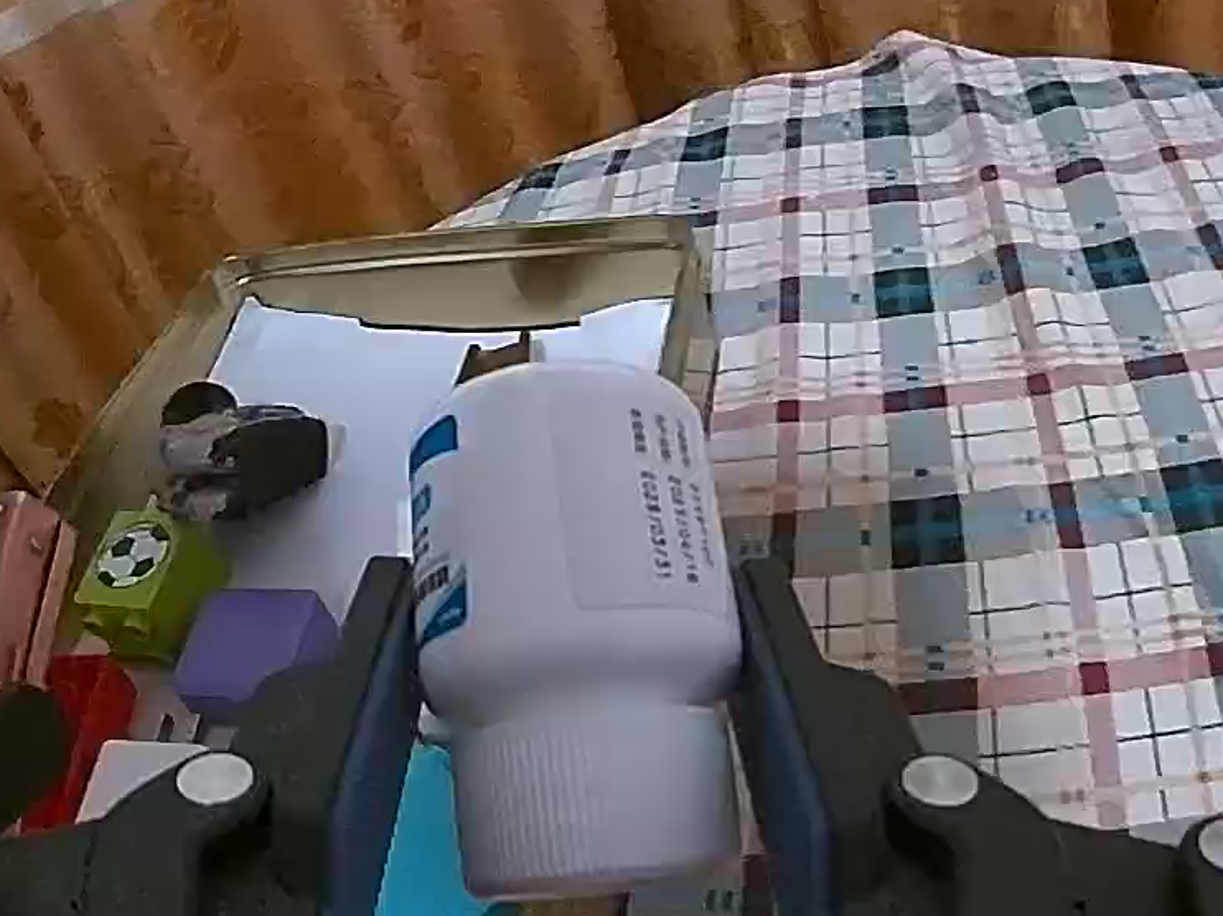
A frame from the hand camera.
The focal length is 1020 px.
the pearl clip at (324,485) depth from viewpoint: No pearl clip visible
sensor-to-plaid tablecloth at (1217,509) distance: 23.6 centimeters
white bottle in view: Yes
